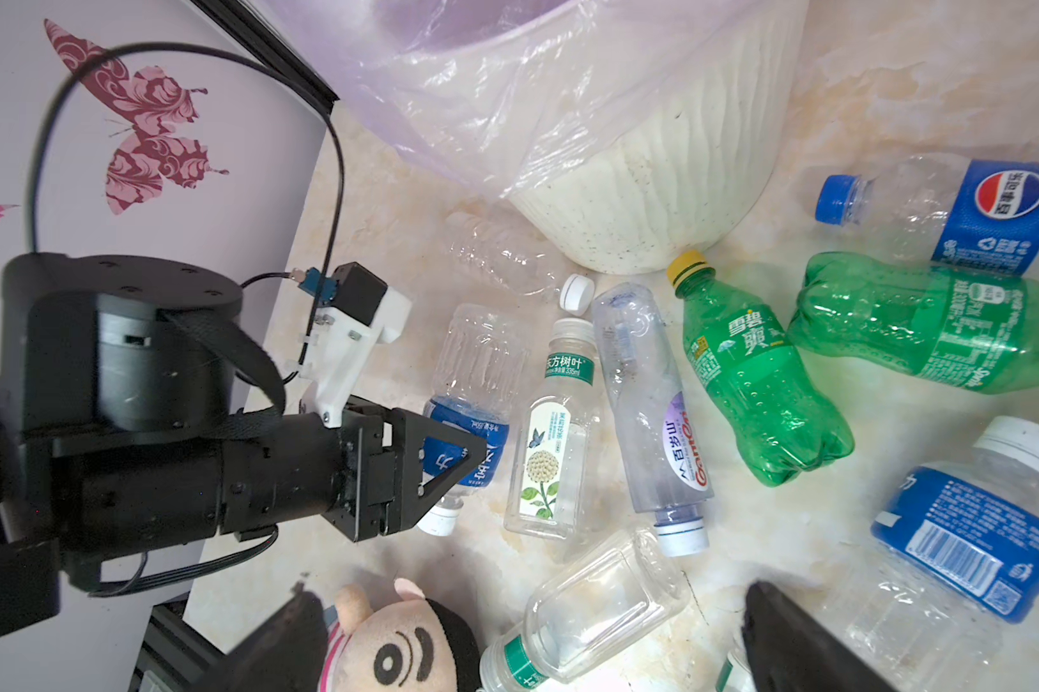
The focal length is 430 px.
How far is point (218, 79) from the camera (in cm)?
57.6
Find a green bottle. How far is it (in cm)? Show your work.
Pixel: (791, 429)
Edge pixels: (675, 261), (813, 468)
Span in pixels = √((813 - 675)² + (468 - 261)²) = 249 px
Physical span ≈ 15.9 cm
Depth = focal length · physical span / span in pixels = 430 · 15.9 / 249 = 27.5 cm
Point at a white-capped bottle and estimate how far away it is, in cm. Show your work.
Pixel: (663, 464)
Edge pixels: (616, 430), (686, 410)
Span in pixels = √((686 - 616)² + (430 - 410)²) = 73 px
Physical span ≈ 5.1 cm
Depth = focal length · physical span / span in pixels = 430 · 5.1 / 73 = 30.0 cm
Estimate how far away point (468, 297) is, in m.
0.454
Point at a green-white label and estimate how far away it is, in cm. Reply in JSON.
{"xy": [974, 346], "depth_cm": 22.6}
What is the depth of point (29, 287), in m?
0.148
